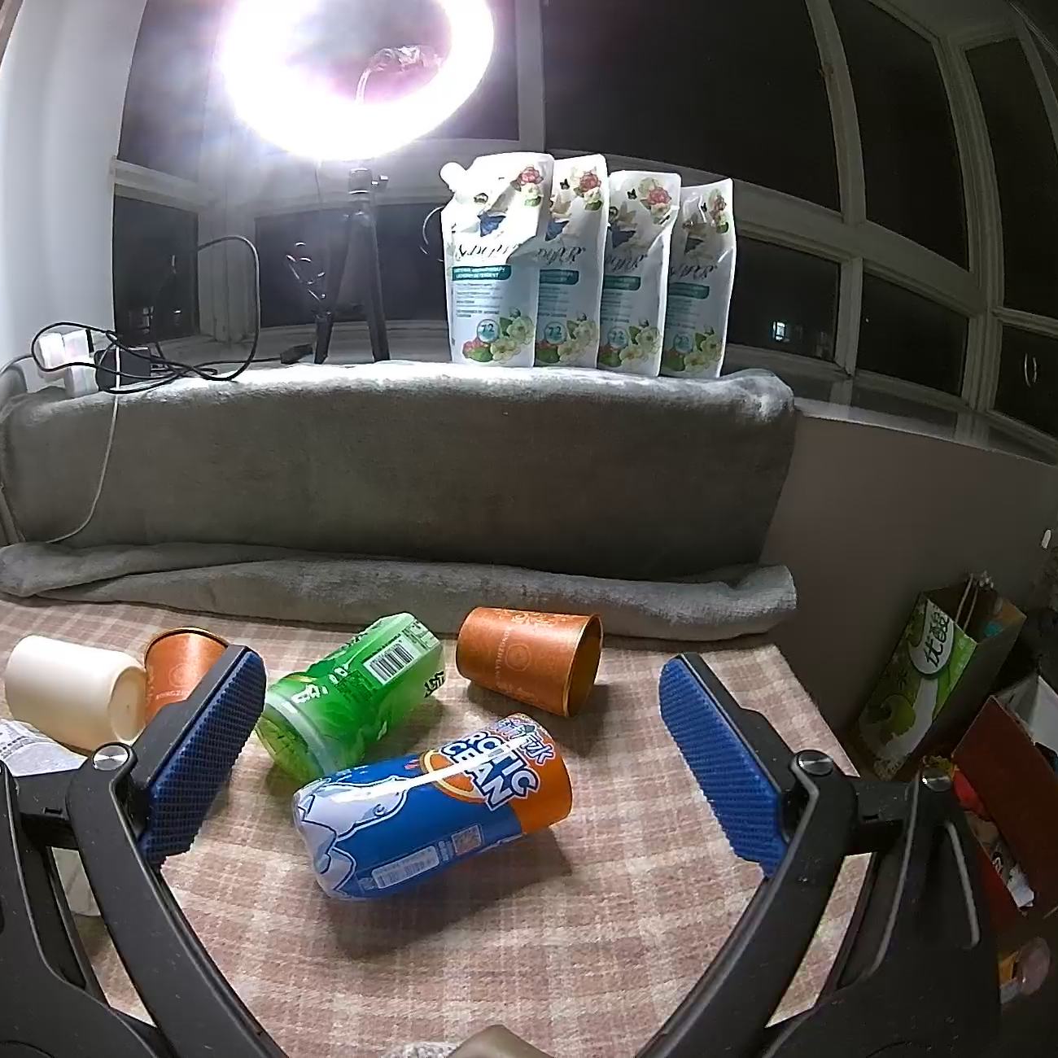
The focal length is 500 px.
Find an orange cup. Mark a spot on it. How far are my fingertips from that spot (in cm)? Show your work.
Where the fingertips would meet: at (462, 653), depth ≈ 12.9 cm
Orange cup: at (544, 659), depth ≈ 29.0 cm
Forward = object depth − fingertip depth = 29.0 − 12.9 = 16.1 cm
Right of the fingertips ≈ 5.1 cm
Down from the fingertips ≈ 5.0 cm
Total distance = √(forward² + right² + down²) = √(16.1² + 5.1² + 5.0²) = 17.6 cm
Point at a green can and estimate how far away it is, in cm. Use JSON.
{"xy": [326, 714], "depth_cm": 24.3}
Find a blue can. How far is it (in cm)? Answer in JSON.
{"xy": [390, 824], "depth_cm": 18.0}
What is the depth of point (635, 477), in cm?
38.4
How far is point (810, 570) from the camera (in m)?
0.41
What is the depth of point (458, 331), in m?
0.48
